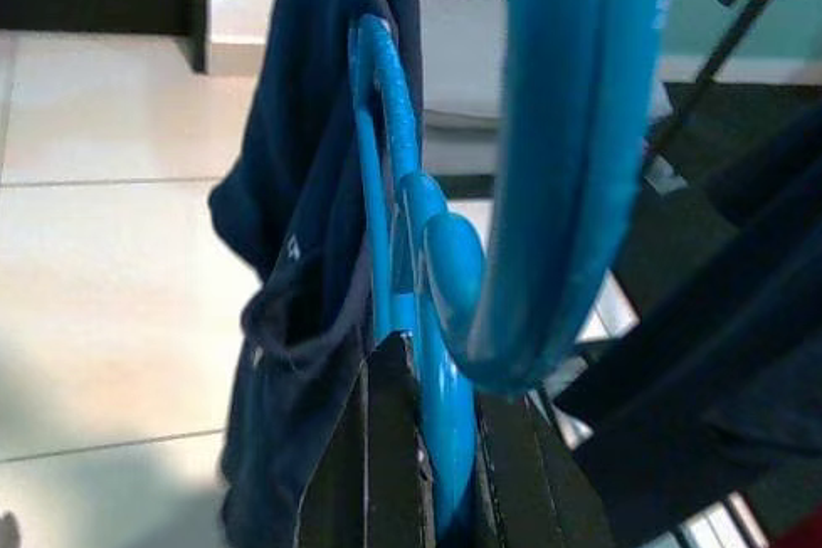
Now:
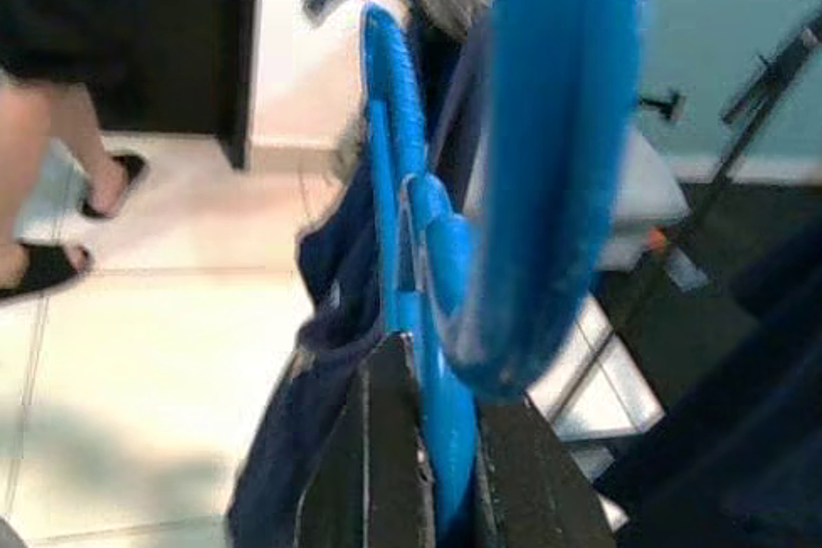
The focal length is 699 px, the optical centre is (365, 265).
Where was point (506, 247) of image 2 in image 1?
on the gripper
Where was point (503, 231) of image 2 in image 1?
on the gripper
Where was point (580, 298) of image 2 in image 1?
on the gripper
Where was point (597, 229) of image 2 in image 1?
on the gripper
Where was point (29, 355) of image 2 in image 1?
out of view
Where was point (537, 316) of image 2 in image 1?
on the gripper
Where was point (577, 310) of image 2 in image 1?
on the gripper
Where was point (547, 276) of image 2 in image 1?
on the gripper
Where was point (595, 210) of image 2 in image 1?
on the gripper
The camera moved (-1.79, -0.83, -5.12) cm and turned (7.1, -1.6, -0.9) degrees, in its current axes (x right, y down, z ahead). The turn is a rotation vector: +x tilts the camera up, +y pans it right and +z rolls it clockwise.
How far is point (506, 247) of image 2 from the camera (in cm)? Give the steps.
Same point in image 1: it moves with the camera, so can't triangulate
Depth by eye ≈ 5.0 cm
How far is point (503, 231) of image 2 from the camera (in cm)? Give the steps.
Same point in image 1: it moves with the camera, so can't triangulate
Depth by eye ≈ 4.9 cm
